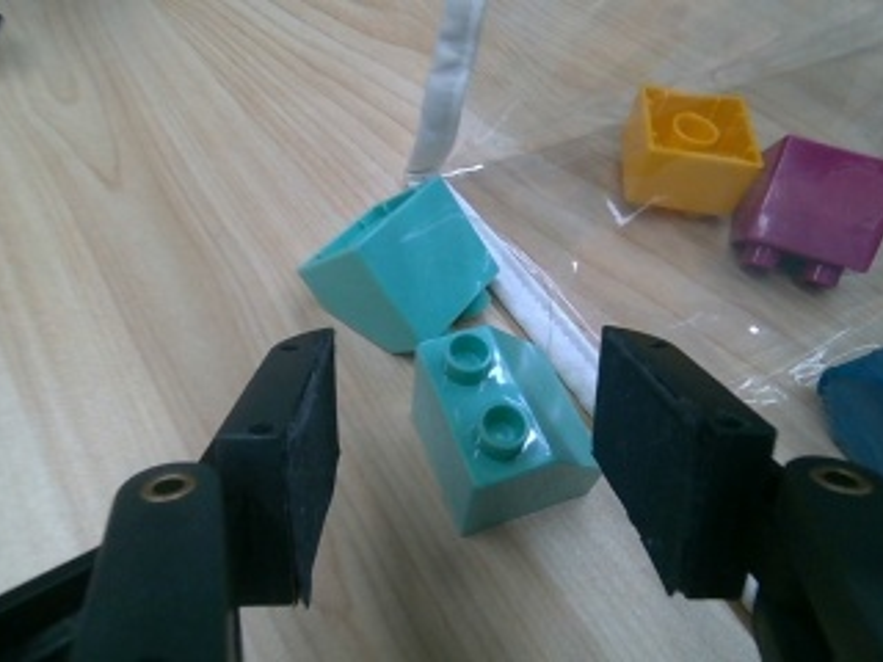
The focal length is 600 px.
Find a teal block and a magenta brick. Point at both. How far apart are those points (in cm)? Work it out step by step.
Teal block: at (503, 428), depth: about 10.8 cm
Magenta brick: at (815, 213), depth: about 15.8 cm
Offset across the image: about 10.3 cm
Depth offset = 15.8 - 10.8 = 5.0 cm
Total distance = sqrt(offset across the image^2 + depth offset^2) = sqrt(10.3^2 + 5.0^2) = 11.4 cm
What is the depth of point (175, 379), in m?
0.14
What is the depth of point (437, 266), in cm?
14.0
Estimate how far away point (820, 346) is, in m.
0.16
